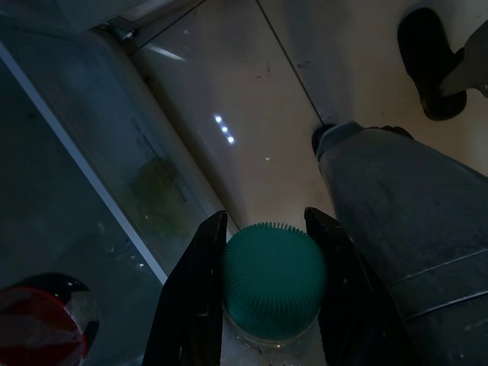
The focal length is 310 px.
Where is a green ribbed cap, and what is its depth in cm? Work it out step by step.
Position in the image: (273, 262)
Edges: (274, 223), (274, 340)
Apparent size = 340 - 223 = 117 px
Physical size: about 3.0 cm
Depth = focal length * physical size / apparent size = 310 * 3.0 / 117 = 7.9 cm
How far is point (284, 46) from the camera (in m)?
0.578
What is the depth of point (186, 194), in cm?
62.8
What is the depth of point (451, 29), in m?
0.549
